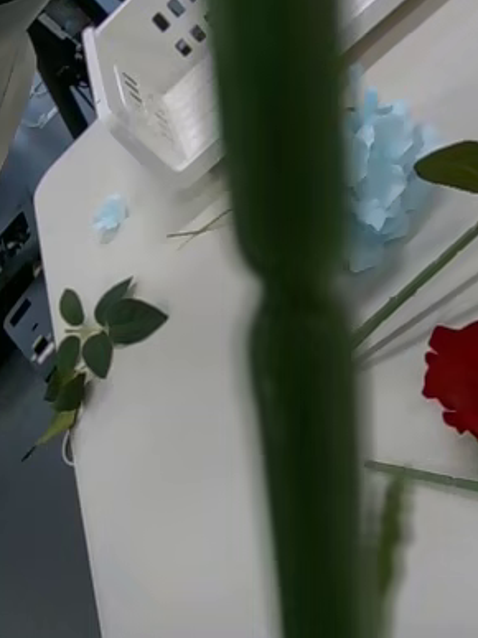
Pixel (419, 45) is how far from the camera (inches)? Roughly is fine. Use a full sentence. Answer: From the lens, pixel (419, 45) is about 23 inches away.
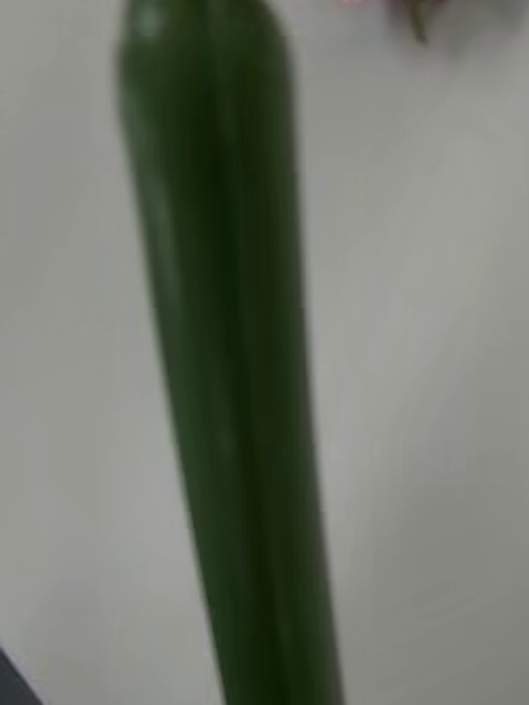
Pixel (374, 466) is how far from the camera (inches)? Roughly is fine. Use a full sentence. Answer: From the lens, pixel (374, 466) is about 14 inches away.
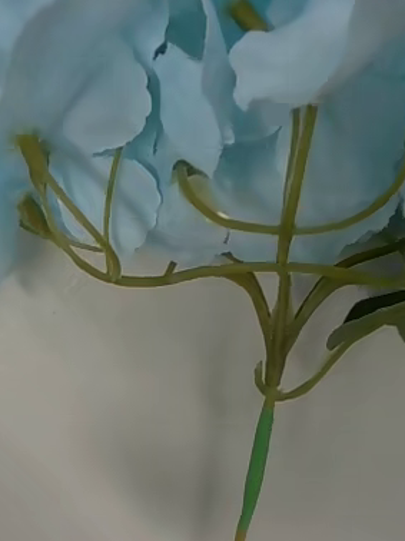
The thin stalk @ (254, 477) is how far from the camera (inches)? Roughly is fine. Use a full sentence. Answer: From the lens, the thin stalk @ (254, 477) is about 6 inches away.
